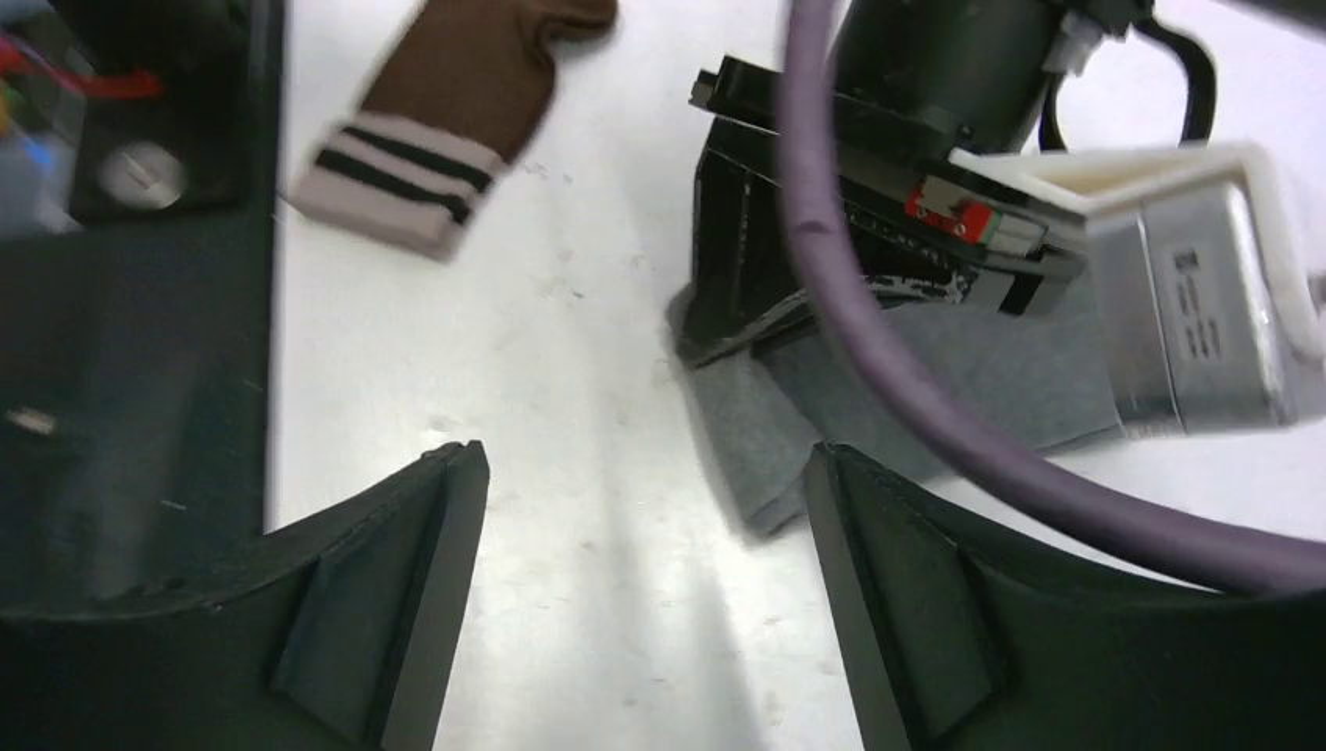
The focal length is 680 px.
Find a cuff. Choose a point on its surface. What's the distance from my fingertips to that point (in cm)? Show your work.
Where the fingertips would meet: at (644, 458), depth ≈ 14.9 cm
Cuff: at (397, 179), depth ≈ 28.4 cm
Forward = object depth - fingertip depth = 28.4 - 14.9 = 13.5 cm
Right of the fingertips ≈ -10.6 cm
Down from the fingertips ≈ -10.0 cm
Distance = √(forward² + right² + down²) = √(13.5² + (-10.6)² + (-10.0)²) = 19.9 cm
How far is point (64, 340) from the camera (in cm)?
25.4
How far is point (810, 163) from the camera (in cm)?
9.8
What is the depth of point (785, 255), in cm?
20.7
